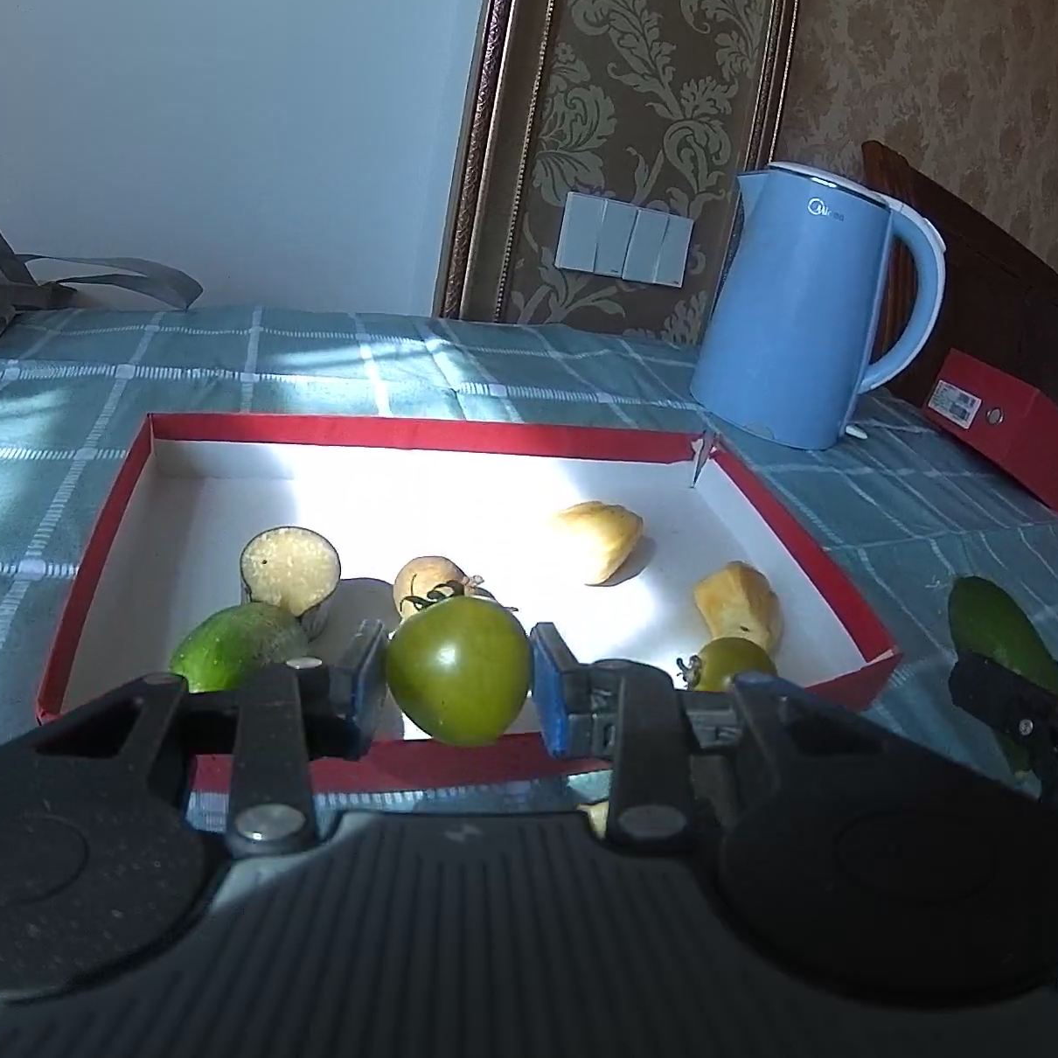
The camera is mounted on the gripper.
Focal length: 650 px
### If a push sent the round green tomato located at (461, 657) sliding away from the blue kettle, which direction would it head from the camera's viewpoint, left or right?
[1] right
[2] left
2

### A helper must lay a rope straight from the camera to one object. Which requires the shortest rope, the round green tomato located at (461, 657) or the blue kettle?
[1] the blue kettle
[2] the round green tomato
2

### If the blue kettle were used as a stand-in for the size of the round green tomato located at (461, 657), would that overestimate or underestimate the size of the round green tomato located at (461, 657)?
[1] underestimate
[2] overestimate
2

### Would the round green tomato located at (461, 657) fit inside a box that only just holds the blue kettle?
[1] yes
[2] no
1

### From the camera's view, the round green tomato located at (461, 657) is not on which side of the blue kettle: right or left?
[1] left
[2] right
2

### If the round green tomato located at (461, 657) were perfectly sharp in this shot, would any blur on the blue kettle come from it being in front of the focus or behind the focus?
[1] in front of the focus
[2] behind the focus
2

